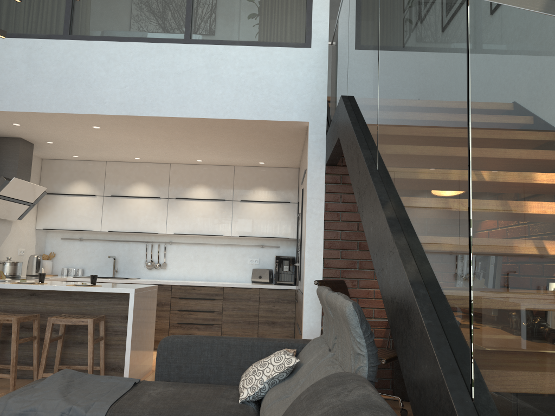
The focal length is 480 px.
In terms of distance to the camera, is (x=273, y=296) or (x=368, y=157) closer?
(x=368, y=157)

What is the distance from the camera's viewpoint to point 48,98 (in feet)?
14.4

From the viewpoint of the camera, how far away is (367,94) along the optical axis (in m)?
2.51

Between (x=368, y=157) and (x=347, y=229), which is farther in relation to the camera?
(x=347, y=229)

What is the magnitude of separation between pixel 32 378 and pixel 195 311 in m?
2.02

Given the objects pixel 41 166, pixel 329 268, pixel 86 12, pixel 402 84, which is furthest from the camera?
pixel 41 166

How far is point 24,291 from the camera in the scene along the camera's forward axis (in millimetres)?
4403

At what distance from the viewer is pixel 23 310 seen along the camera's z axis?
438 centimetres

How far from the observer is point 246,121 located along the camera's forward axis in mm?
4404

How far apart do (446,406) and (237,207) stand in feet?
17.7

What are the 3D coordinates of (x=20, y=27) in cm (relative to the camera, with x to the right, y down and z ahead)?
(-242, -169, 452)

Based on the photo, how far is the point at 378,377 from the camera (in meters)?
4.09

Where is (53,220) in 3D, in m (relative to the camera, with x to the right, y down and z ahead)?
(-2.95, 0.16, 6.35)

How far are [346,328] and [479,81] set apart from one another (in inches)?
39.8

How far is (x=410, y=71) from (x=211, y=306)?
15.7 feet

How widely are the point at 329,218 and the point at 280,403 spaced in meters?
2.31

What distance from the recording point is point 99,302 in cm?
439

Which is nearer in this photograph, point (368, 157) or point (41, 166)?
point (368, 157)

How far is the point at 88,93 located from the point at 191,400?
3114 mm

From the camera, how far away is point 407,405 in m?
3.93

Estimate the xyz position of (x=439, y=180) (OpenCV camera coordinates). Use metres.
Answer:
(0.44, -0.07, 1.30)

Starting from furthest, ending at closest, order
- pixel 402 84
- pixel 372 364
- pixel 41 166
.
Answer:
1. pixel 41 166
2. pixel 402 84
3. pixel 372 364

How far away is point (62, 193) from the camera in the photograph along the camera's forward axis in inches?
252
